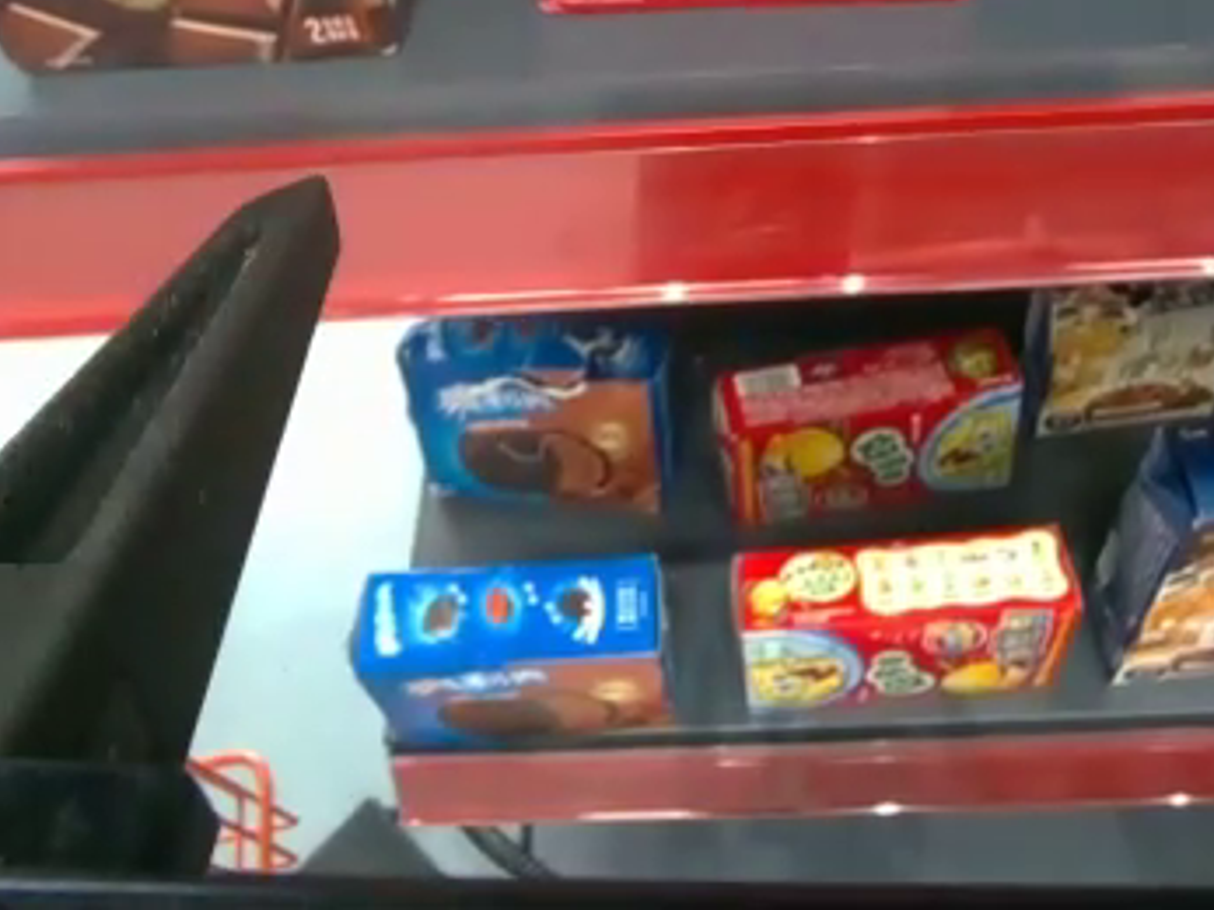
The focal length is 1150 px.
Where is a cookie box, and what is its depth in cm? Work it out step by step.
Position in the image: (925, 614)
Endpoints: (741, 634), (1079, 604)
Span in pixels = √((1079 − 741)² + (634 − 604)²) = 339 px
Real span ≈ 12.8 cm
Distance from the camera = focal length × real span ÷ span in pixels = 1150 × 12.8 ÷ 339 = 43.4 cm
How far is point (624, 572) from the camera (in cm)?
44.0
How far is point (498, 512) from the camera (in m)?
0.542
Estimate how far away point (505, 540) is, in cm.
53.2
